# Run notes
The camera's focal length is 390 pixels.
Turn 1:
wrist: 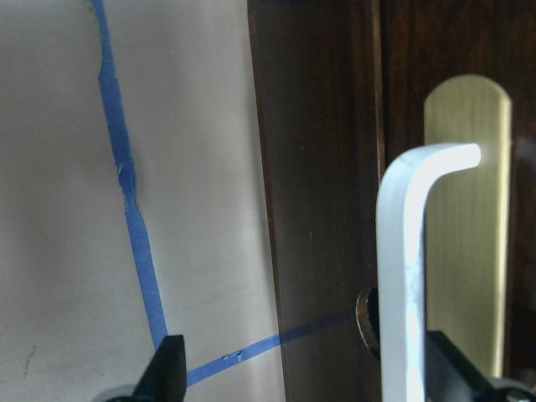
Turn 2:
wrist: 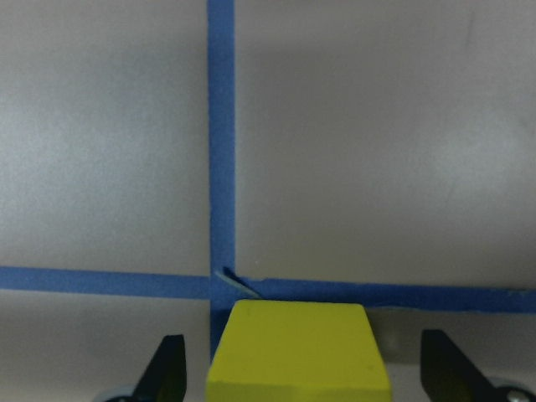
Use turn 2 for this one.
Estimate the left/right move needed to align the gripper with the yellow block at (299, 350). Left 0.3cm
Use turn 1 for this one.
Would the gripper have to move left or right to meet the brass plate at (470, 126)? Right
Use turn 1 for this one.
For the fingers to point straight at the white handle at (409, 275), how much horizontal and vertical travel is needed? Right 3.0cm, up 3.9cm
